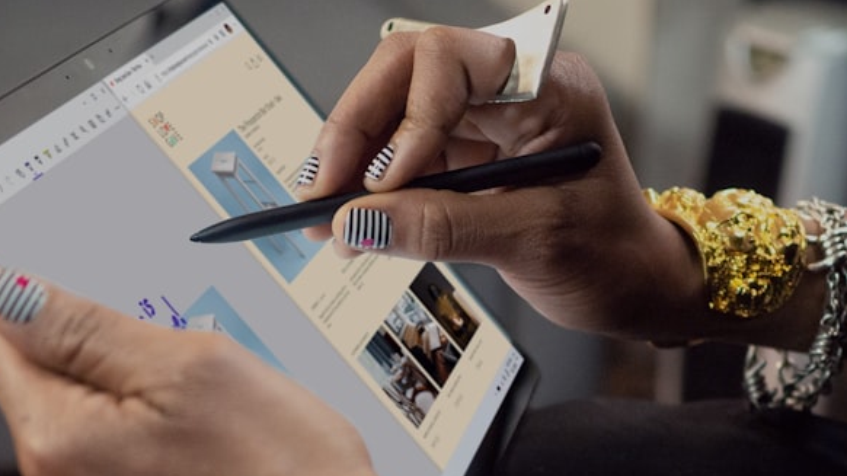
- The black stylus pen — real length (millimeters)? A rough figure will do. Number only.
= 136
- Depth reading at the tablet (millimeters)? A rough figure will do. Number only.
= 689
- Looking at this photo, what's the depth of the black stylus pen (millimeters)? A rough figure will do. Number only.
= 674
